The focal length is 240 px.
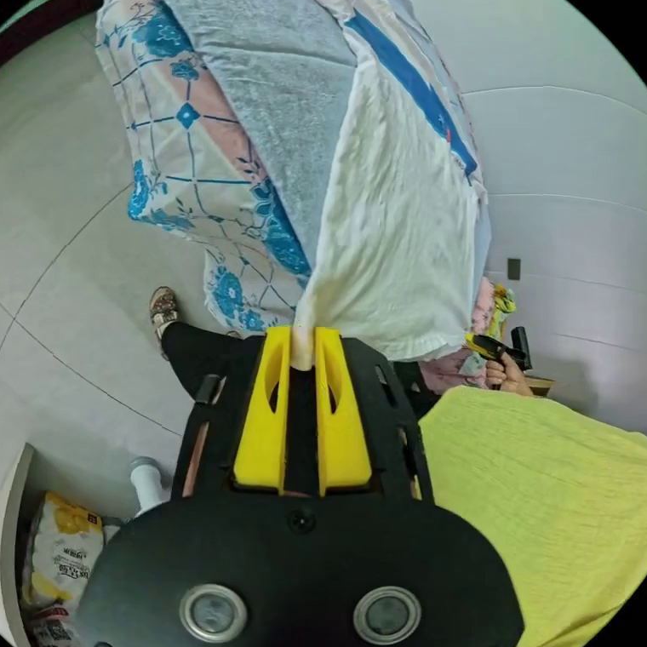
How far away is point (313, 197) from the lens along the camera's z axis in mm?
214

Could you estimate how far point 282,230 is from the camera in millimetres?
208

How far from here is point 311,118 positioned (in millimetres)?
201

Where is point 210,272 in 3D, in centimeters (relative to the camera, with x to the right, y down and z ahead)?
(-21.8, -10.1, 43.0)

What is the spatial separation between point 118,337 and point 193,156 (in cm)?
80.1

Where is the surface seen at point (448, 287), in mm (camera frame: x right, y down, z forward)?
(282, -83, 503)

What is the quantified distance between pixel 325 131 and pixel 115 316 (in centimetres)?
84.9

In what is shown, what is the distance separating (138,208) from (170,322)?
0.62 m

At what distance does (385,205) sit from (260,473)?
0.32 metres

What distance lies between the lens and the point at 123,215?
592mm

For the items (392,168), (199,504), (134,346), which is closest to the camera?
(199,504)

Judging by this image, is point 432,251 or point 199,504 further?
point 432,251

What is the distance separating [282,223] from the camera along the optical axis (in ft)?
0.68

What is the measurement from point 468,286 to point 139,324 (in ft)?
3.55

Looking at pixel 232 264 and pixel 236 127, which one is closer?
pixel 236 127

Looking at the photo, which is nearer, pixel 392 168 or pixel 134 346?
pixel 392 168

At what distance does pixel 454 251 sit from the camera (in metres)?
0.53

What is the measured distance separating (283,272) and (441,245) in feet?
1.18

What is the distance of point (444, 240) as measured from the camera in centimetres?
47.4

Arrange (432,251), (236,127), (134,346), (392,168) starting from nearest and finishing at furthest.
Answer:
(236,127) < (392,168) < (432,251) < (134,346)

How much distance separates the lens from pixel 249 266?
32.4 centimetres

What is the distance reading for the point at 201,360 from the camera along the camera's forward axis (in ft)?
1.75

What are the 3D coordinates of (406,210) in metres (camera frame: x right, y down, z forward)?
(0.130, -0.173, 0.339)
